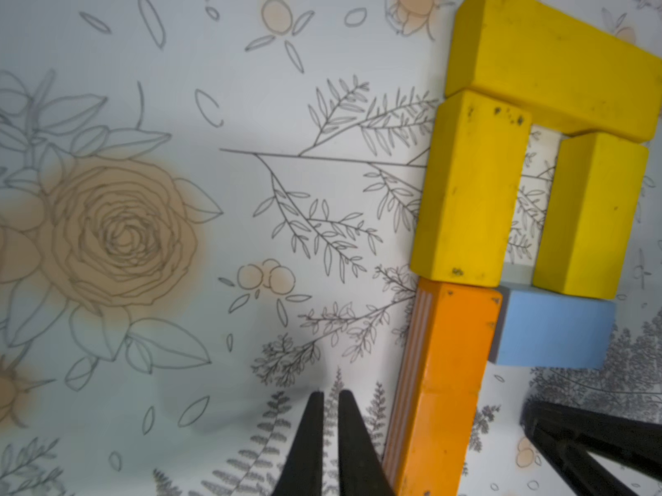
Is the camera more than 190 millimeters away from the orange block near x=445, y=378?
No.
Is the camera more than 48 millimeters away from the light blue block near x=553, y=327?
Yes.
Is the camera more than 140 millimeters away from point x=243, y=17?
No.
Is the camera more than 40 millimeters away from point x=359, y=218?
Yes.
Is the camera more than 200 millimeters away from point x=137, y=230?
No.
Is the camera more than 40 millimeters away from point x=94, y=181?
Yes.
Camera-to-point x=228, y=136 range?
About 85 millimeters.
